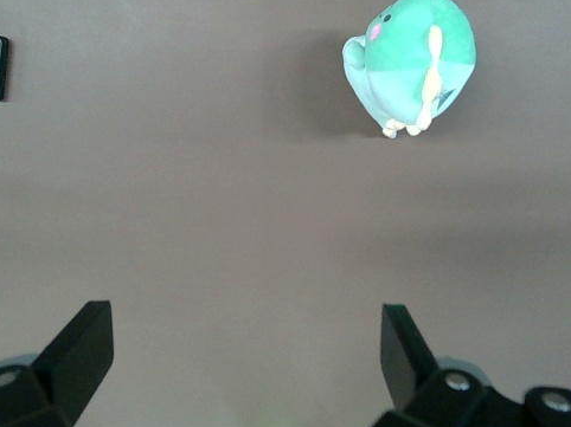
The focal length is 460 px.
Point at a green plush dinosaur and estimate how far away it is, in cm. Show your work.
Pixel: (415, 62)
Edges: (377, 17), (449, 105)
Size in pixels = sqrt((449 - 377)^2 + (105 - 17)^2) = 114 px
Real size ≈ 10.9 cm
Distance = focal length * real size / size in pixels = 460 * 10.9 / 114 = 44.0 cm
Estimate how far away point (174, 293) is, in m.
0.647
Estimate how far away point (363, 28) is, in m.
0.583
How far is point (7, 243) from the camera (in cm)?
64.3
